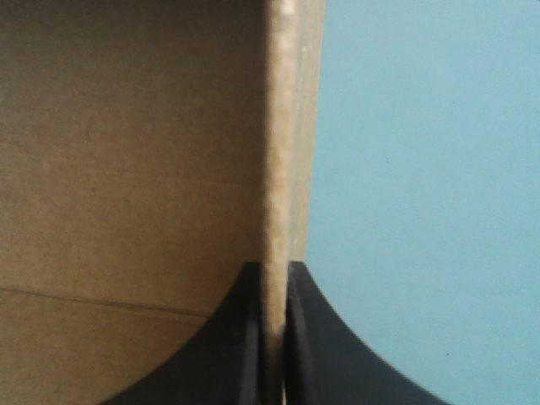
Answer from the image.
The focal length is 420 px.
**Quick sanity check: the point at column 143, row 116 more than 0.1 meters out from the camera?**
yes

**Could you estimate how far the point at column 16, row 96 is from the camera? Tell me briefly.**
The depth is 0.194 meters.

**depth of the point at column 93, row 235
Tell me briefly.**
Depth: 0.199 meters.

